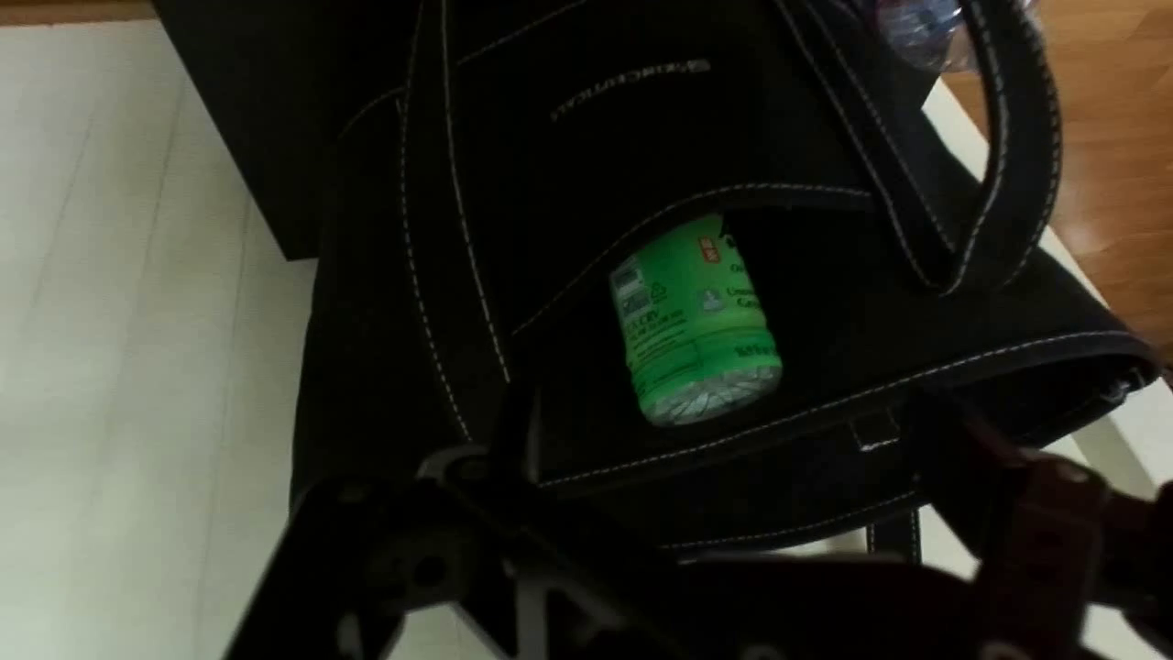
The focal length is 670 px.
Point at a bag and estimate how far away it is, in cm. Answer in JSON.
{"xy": [592, 120], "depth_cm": 32.7}
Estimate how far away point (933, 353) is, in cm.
28.1
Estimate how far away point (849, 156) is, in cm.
32.3
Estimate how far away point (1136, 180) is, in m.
1.49
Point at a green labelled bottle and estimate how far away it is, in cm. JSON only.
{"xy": [702, 351], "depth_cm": 28.9}
